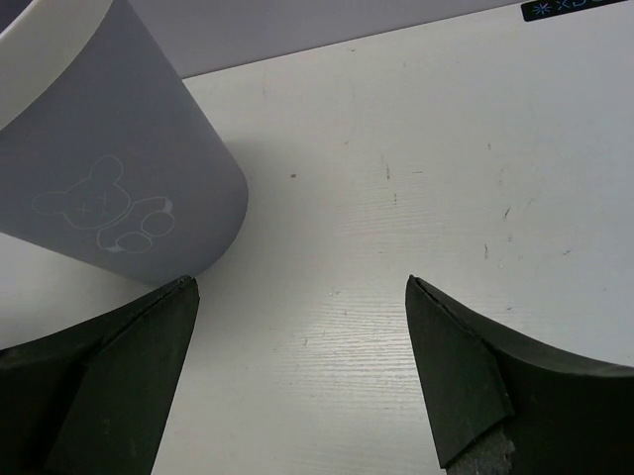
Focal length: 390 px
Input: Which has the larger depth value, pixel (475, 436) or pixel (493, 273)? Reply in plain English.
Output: Probably pixel (493, 273).
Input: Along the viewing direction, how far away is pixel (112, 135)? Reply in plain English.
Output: 271 mm, roughly.
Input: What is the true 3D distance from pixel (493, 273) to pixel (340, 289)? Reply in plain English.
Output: That's roughly 140 mm.
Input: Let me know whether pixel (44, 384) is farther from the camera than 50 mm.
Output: yes
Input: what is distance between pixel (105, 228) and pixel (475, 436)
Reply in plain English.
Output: Close to 318 mm.
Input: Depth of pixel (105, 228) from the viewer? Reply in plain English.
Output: About 317 mm.
